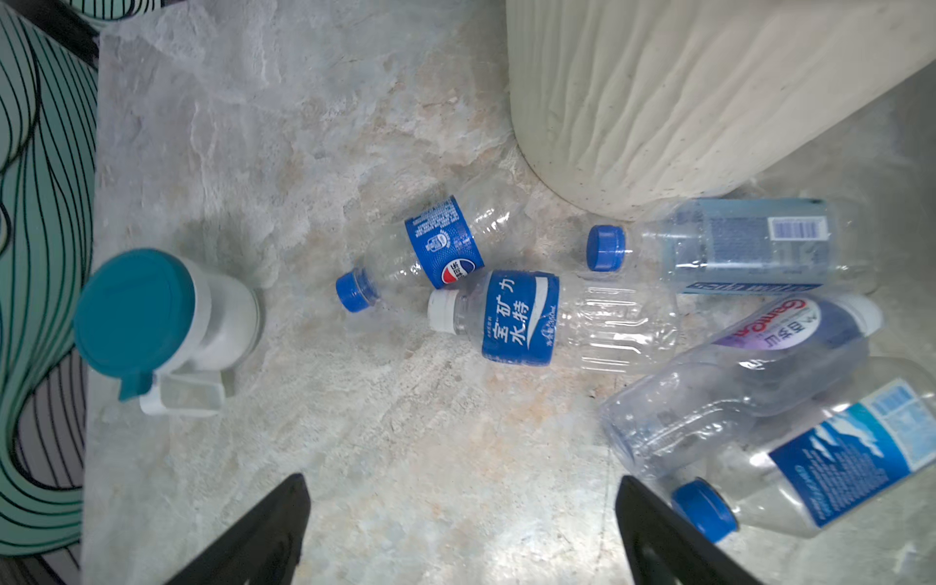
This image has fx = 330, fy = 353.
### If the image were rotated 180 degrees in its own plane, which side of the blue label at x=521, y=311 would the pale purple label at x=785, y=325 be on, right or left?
left

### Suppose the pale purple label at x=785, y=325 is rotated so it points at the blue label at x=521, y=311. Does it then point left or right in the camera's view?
left

